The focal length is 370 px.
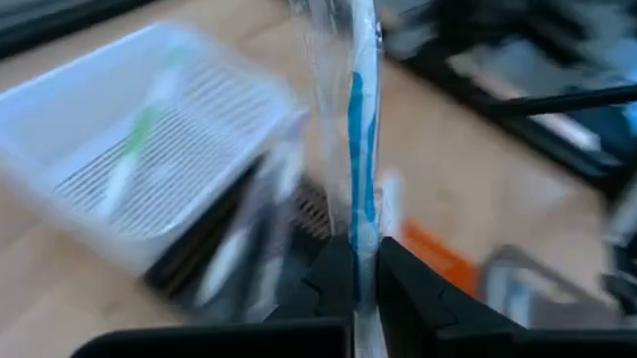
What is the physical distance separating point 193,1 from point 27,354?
461 mm

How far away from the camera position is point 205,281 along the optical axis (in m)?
0.286

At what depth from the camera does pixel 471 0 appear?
53.4 cm

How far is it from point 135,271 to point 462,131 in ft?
1.558

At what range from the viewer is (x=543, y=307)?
0.349m

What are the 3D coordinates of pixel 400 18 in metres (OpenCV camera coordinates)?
(0.151, -0.293, 0.671)

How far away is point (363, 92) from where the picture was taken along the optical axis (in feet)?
0.317

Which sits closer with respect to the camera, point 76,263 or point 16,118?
point 16,118

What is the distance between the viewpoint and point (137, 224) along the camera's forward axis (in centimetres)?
30.4

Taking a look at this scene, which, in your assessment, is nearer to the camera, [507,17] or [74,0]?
[74,0]

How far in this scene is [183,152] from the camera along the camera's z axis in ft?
1.189

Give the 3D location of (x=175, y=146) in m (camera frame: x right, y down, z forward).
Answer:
(-0.139, -0.032, 0.364)

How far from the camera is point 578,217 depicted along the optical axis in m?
0.527

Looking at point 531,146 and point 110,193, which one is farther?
point 531,146

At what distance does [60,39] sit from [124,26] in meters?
0.071

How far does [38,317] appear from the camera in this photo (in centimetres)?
25.0

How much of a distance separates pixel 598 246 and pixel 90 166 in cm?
63.1
